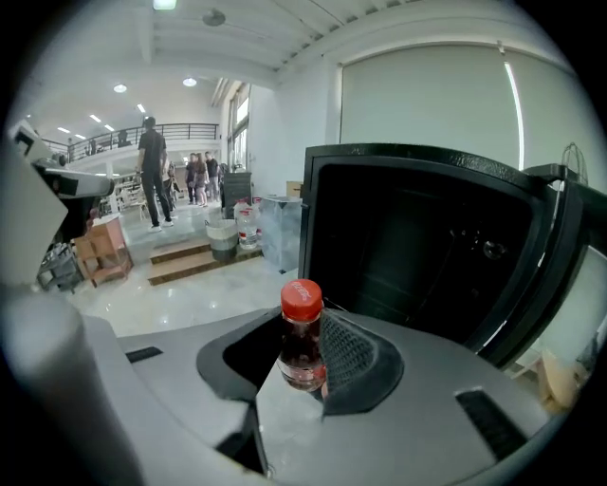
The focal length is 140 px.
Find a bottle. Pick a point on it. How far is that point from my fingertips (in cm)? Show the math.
Where the fingertips would meet: at (295, 306), depth ≈ 10.7 cm
Bottle: at (248, 227), depth ≈ 177.0 cm
Ahead = object depth - fingertip depth = 177.0 - 10.7 = 166.3 cm
Right of the fingertips ≈ -72.4 cm
Down from the fingertips ≈ -21.2 cm
Straight-line distance = √(ahead² + right² + down²) = √(166.3² + (-72.4)² + (-21.2)²) = 182.6 cm
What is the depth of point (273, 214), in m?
1.43
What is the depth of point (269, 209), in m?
1.46
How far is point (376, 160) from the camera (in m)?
0.16
